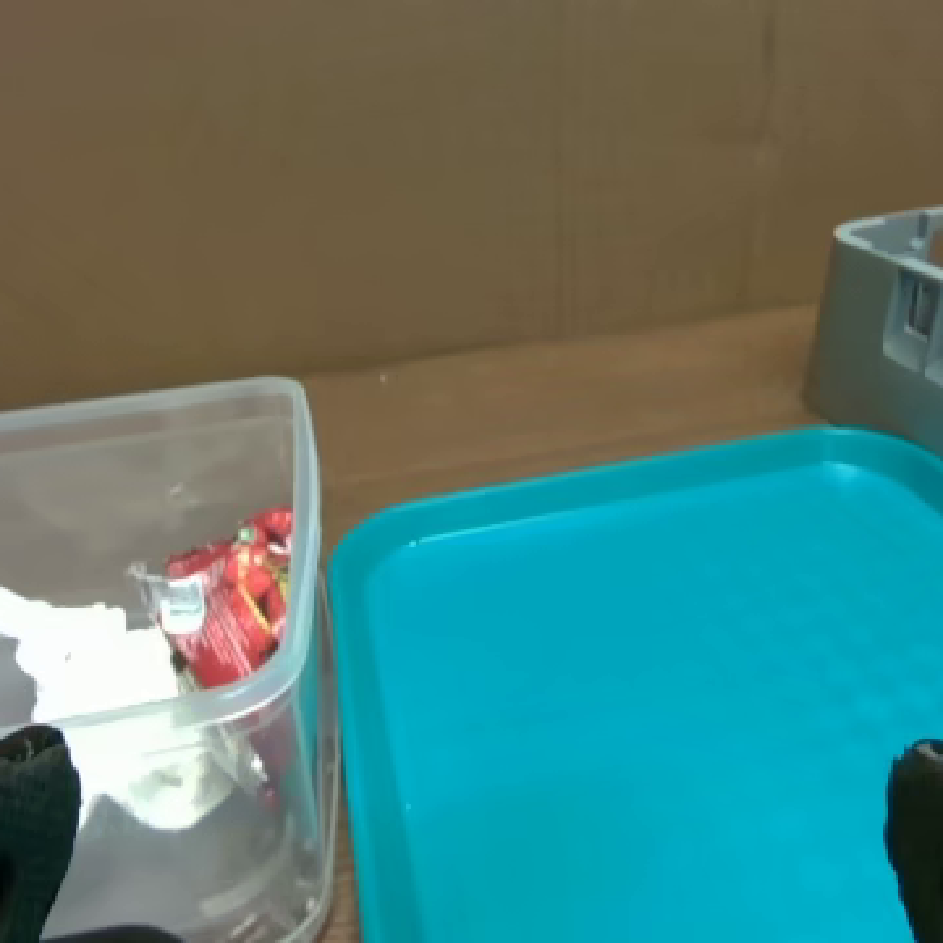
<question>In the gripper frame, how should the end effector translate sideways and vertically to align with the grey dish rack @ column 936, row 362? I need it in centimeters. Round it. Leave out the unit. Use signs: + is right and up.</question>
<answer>[22, -6]</answer>
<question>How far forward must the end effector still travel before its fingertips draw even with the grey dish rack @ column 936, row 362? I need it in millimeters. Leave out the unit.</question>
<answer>327</answer>
